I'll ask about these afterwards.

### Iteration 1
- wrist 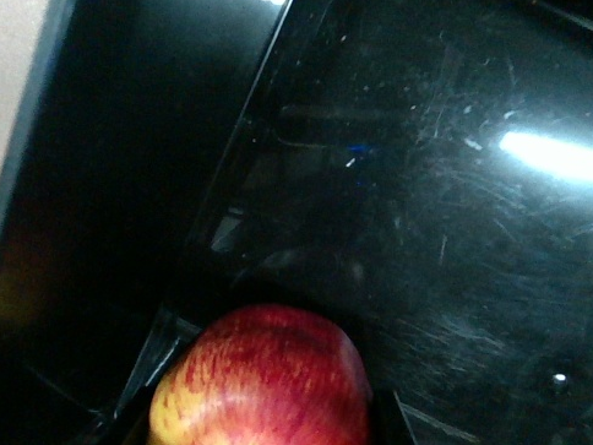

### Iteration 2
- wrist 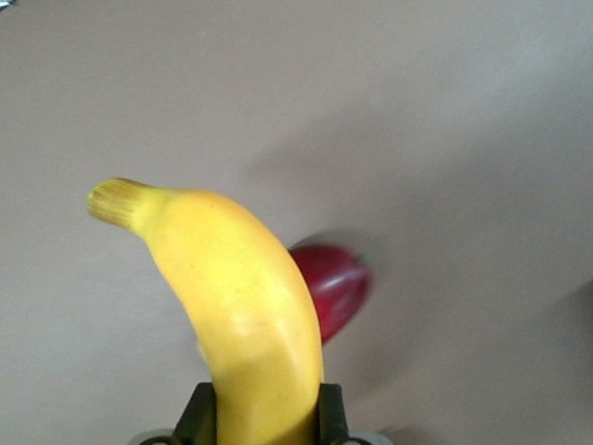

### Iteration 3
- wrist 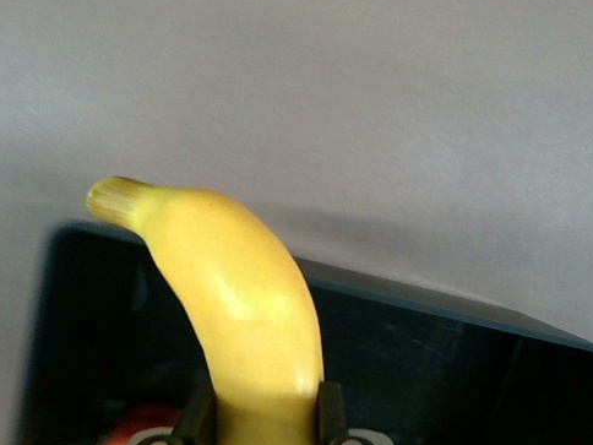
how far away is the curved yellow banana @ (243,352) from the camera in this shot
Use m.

Maybe 0.140 metres.

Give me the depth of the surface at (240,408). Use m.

Roughly 0.142 metres.

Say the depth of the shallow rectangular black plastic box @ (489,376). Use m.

Around 0.355 metres.

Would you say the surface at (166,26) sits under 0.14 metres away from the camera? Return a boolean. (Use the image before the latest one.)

false

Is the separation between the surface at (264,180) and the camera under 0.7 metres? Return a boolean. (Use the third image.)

true

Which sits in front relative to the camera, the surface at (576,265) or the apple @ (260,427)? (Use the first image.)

The apple @ (260,427) is closer.

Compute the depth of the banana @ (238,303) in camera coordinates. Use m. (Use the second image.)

Roughly 0.136 metres from the viewpoint.

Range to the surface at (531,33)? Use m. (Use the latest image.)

Looks like 0.328 metres.

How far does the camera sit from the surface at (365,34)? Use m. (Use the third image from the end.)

It's roughly 0.159 metres from the lens.

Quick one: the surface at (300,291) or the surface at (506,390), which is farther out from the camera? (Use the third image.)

That would be the surface at (506,390).

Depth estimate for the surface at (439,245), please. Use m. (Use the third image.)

It's 0.341 metres away.

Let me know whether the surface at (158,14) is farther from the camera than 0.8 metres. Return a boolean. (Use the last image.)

false

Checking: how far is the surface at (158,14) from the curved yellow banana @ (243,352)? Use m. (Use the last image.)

Roughly 0.251 metres.

